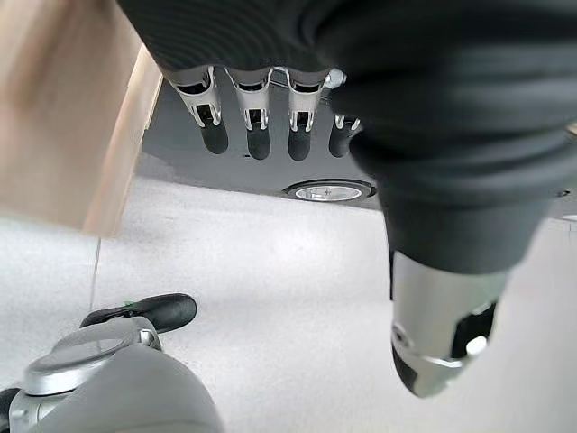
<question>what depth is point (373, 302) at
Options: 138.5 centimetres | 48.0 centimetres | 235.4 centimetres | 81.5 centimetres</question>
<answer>81.5 centimetres</answer>
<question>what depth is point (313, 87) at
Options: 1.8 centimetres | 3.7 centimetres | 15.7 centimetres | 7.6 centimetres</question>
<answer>15.7 centimetres</answer>
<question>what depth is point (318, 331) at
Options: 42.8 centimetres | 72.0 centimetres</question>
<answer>72.0 centimetres</answer>
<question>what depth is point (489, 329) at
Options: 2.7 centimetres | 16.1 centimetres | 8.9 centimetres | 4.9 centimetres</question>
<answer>8.9 centimetres</answer>
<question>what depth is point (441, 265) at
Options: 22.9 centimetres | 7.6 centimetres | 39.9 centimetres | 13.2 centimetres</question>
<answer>7.6 centimetres</answer>
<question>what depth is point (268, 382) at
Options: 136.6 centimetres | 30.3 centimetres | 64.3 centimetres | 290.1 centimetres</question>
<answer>64.3 centimetres</answer>
